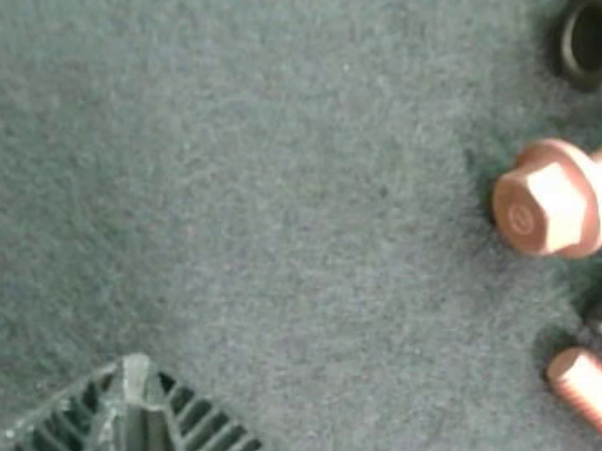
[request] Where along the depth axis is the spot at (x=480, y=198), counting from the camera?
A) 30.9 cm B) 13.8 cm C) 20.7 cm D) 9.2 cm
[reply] B
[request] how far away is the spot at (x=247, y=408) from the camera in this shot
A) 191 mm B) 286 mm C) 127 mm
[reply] C
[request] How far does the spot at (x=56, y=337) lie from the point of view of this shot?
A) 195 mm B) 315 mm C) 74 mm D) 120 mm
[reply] D
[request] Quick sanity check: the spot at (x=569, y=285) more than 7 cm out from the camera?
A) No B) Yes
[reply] B
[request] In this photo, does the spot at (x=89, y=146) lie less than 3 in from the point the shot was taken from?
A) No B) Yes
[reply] A
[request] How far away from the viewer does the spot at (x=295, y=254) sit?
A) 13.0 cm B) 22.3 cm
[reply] A
